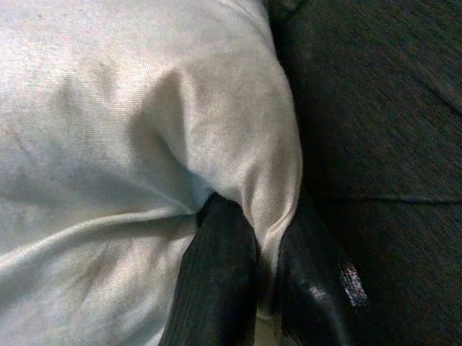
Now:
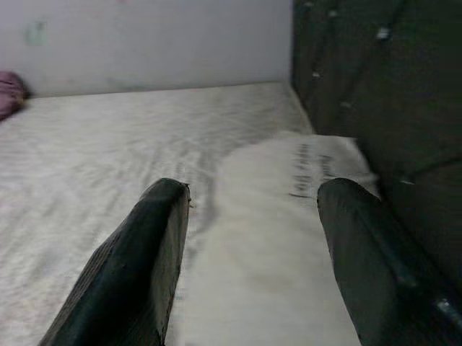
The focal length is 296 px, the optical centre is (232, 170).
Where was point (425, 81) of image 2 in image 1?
out of view
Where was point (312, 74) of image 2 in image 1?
out of view
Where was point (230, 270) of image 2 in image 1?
out of view
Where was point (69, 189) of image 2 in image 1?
out of view
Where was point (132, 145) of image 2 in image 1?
out of view
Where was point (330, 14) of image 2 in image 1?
out of view
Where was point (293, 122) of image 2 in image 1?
out of view
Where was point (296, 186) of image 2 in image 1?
out of view
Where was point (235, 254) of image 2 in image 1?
out of view
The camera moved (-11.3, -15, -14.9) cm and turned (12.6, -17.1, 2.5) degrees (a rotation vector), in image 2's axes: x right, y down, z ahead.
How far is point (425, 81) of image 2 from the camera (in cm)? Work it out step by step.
Same point in image 1: out of view, so can't triangulate
Depth ≈ 38.4 cm
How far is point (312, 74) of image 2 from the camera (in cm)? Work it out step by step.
Same point in image 1: out of view, so can't triangulate
Depth ≈ 91.4 cm
